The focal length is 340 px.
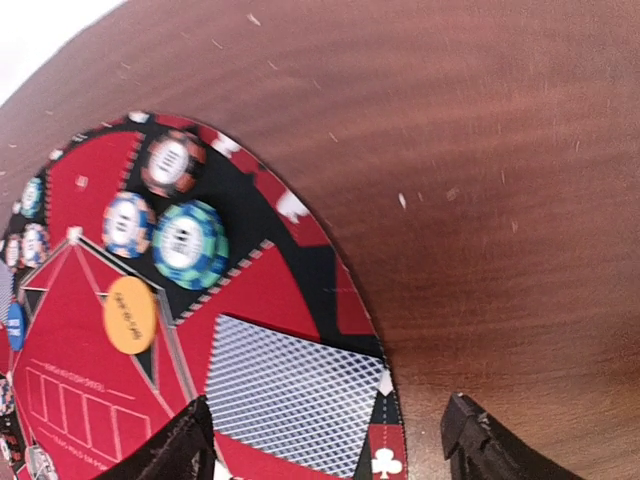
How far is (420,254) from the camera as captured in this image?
5.76 inches

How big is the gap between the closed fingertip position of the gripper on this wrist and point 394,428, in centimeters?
5.8

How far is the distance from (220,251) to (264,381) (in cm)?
6.9

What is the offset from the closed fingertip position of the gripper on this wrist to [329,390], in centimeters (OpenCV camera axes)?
(0.0, 1.5, 5.1)

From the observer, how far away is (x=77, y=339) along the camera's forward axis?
0.20 metres

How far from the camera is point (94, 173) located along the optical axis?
0.733ft

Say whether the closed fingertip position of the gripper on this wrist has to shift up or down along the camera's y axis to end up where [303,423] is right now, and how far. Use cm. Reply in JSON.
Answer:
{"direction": "down", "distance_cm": 3.3}

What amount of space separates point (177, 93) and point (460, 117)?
188 millimetres

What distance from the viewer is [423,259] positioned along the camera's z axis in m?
0.14

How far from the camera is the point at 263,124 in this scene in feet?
0.60

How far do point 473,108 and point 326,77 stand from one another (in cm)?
8.3

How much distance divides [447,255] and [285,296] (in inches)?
3.02

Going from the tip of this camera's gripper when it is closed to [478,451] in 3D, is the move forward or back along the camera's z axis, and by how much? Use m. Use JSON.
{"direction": "back", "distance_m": 0.024}

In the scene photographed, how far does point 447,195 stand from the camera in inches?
5.81

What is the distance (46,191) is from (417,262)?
32.8 centimetres

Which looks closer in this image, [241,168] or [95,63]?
[241,168]

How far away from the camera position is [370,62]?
0.566 feet

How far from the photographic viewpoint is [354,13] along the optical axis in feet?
0.60

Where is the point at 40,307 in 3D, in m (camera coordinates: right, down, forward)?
(-0.251, 0.062, 0.222)

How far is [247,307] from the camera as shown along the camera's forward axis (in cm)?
16.3

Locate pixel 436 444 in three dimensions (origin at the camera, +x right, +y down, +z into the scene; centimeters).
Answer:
(5.0, 9.3, 12.7)

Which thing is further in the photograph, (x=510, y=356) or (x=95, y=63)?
(x=95, y=63)

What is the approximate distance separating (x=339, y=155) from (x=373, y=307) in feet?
0.25

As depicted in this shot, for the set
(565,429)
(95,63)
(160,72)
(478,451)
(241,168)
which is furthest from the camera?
(95,63)

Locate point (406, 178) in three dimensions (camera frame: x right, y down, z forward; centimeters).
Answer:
(3.8, -2.7, 15.5)

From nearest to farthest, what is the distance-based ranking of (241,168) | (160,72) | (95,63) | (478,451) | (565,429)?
1. (478,451)
2. (565,429)
3. (241,168)
4. (160,72)
5. (95,63)

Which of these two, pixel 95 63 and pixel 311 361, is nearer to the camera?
pixel 311 361
